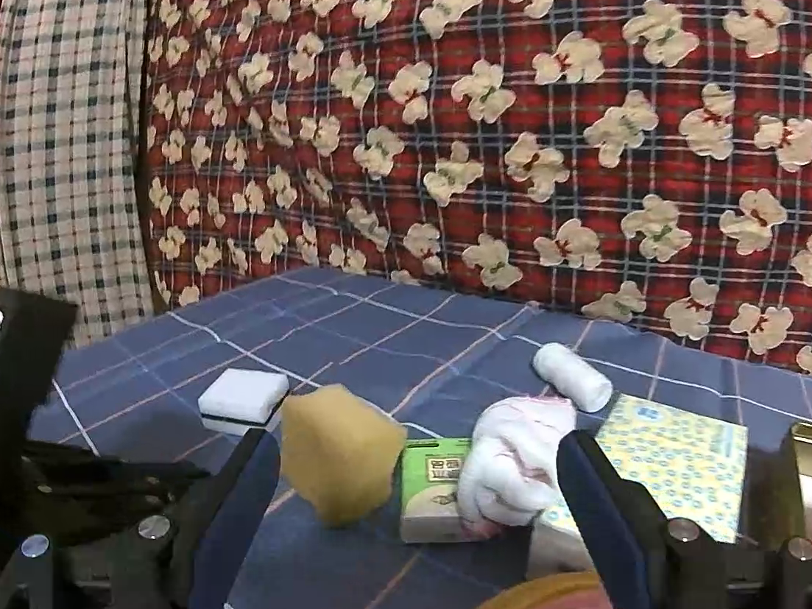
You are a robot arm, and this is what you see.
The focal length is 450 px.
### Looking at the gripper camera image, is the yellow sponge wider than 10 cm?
no

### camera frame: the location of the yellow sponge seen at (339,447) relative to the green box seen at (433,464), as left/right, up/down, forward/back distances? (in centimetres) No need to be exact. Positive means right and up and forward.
[-5, 2, -3]

